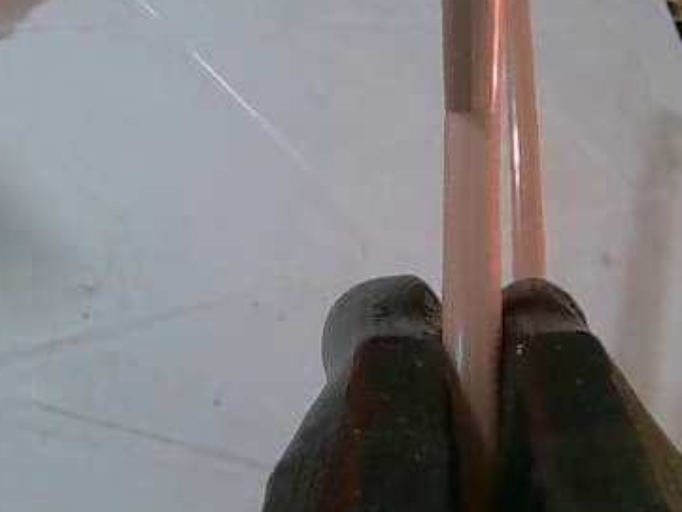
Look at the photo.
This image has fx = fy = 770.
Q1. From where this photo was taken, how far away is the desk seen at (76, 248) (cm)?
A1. The desk seen at (76, 248) sits about 17.0 cm away.

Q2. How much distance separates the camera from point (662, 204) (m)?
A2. It's roughly 0.256 m from the lens.

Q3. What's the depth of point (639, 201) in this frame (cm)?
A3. Around 25.3 cm.

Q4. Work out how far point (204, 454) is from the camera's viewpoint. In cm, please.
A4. Close to 14.3 cm.

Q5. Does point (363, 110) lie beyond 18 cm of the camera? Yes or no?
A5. Yes.

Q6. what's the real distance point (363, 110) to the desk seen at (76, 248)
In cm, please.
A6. Around 10.6 cm, point to point.

